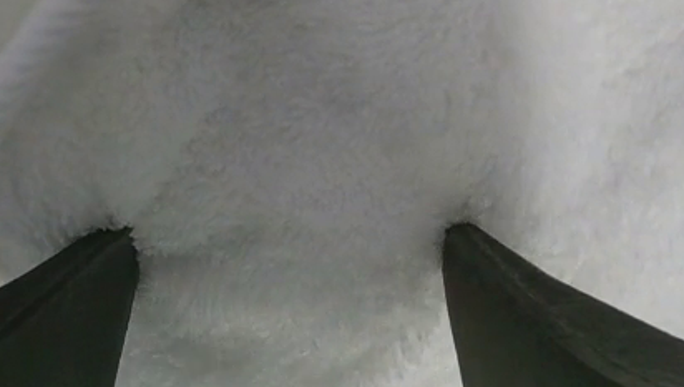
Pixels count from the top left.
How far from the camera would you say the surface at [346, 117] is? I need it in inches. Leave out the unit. 5.6
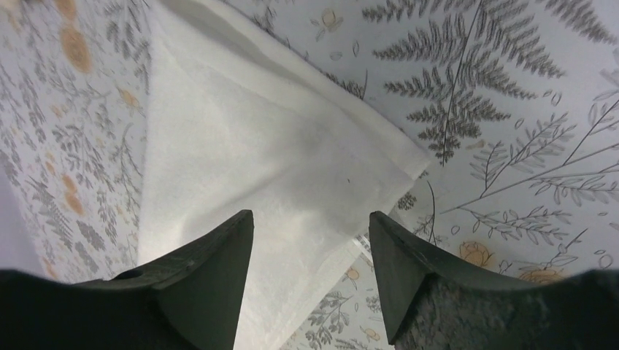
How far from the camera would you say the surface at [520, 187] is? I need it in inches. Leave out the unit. 6.4
